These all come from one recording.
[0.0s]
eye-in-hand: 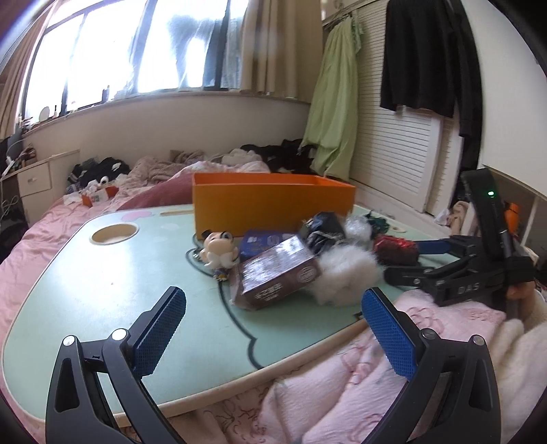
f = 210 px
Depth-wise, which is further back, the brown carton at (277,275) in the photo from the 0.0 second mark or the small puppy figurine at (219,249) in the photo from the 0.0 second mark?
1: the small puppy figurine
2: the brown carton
1
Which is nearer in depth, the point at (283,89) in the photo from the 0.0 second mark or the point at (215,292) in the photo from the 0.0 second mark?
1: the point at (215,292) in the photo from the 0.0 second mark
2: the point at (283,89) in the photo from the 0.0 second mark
1
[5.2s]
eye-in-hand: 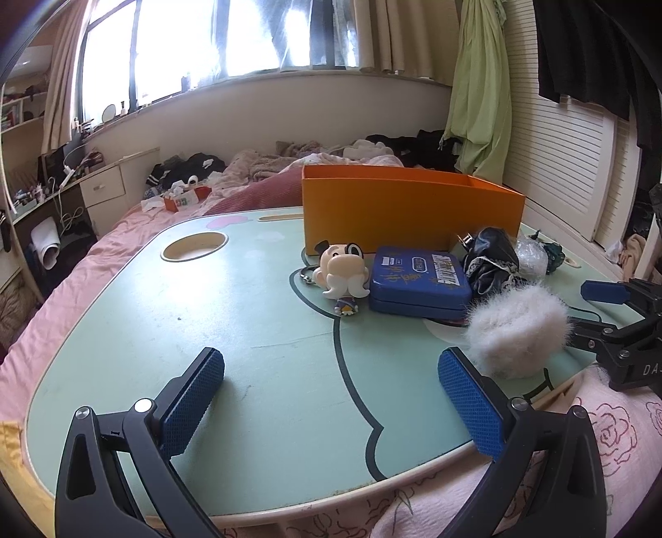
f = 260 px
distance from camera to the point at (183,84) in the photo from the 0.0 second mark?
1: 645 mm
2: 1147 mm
2
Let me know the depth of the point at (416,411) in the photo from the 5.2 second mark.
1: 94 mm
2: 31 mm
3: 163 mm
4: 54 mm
1
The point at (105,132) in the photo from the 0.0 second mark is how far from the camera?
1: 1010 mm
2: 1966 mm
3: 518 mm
1
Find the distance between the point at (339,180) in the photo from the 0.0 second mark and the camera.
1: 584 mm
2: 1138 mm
2
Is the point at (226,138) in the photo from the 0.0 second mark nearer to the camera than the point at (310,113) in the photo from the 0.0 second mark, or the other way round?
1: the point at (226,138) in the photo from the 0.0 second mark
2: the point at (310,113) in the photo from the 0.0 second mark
2
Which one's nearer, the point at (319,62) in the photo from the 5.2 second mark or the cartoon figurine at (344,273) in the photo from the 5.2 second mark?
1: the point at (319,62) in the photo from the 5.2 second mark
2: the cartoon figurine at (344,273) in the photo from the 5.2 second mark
2
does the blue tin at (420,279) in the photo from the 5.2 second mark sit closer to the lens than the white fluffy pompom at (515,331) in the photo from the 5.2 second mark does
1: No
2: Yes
1
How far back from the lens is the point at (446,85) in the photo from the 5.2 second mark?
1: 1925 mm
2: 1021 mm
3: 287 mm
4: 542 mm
2
